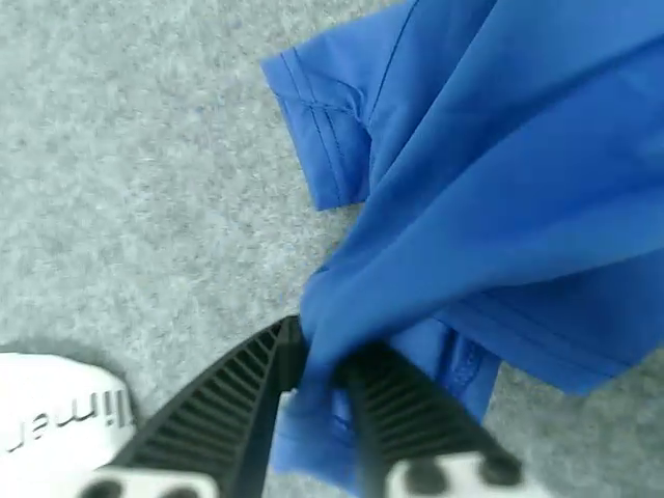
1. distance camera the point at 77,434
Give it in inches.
Its depth is about 8.7 inches.
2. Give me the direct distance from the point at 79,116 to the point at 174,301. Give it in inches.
4.6 inches
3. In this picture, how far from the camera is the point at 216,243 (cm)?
23.2 centimeters from the camera.
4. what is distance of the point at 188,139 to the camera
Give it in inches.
It's about 9.4 inches away.
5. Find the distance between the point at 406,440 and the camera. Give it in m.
It's about 0.086 meters away.
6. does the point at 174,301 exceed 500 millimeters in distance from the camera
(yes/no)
No
